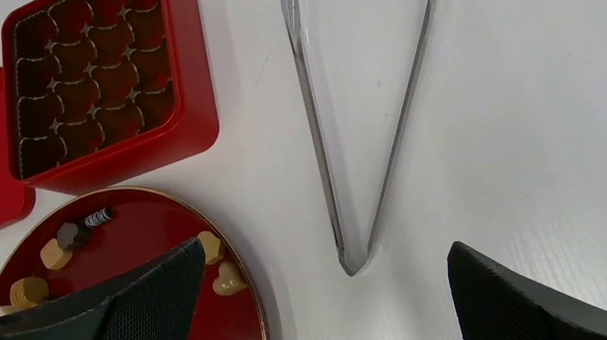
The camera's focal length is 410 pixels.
(1) Does a rightward nudge carry the red box at (x=125, y=106) away from the centre or toward the centre of the image?
Solution: toward the centre
(2) If this photo were printed across a two-page spread, which page would the red lid at (x=17, y=197) be on, left or right?
Solution: left
